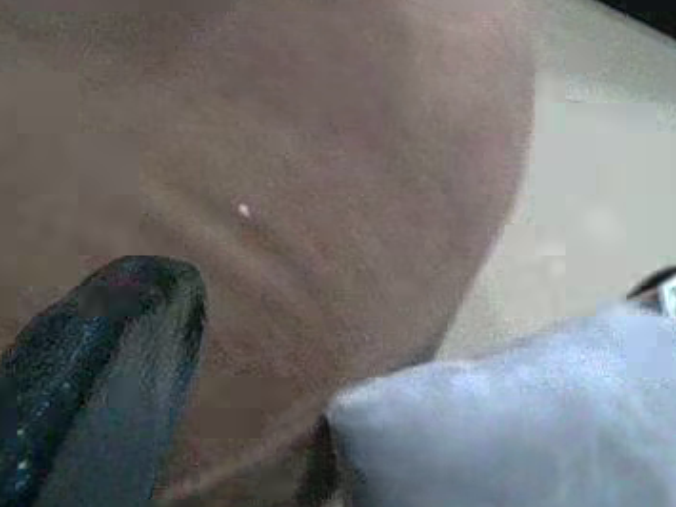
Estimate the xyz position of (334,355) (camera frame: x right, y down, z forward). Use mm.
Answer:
(-1, 39, 305)

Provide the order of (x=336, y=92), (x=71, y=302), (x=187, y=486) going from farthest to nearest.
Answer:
(x=336, y=92), (x=187, y=486), (x=71, y=302)

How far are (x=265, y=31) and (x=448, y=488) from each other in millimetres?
217

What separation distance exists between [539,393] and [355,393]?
7.9 cm

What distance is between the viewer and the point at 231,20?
36.3cm

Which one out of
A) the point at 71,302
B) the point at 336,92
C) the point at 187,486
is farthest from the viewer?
the point at 336,92

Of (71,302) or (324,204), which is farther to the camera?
(324,204)

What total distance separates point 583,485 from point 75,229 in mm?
226

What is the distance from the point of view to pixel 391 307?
12.80 inches

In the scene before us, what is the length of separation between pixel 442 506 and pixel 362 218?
120 mm

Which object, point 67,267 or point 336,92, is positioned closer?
point 67,267

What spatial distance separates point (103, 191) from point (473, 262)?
16.9cm

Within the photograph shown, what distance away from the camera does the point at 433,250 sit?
34.8 centimetres

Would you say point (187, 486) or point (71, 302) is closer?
point (71, 302)

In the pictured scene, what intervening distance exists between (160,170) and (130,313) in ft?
0.778

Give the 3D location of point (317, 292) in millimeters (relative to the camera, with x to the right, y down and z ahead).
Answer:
(-8, 15, 308)

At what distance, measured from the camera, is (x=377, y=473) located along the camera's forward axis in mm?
301

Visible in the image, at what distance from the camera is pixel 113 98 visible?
326 millimetres

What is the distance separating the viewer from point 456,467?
30.4 cm

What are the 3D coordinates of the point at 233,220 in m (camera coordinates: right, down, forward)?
(-0.040, -0.013, 0.308)

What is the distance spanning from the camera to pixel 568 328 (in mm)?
373

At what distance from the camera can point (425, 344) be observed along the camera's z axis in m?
0.340

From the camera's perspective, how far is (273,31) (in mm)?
364
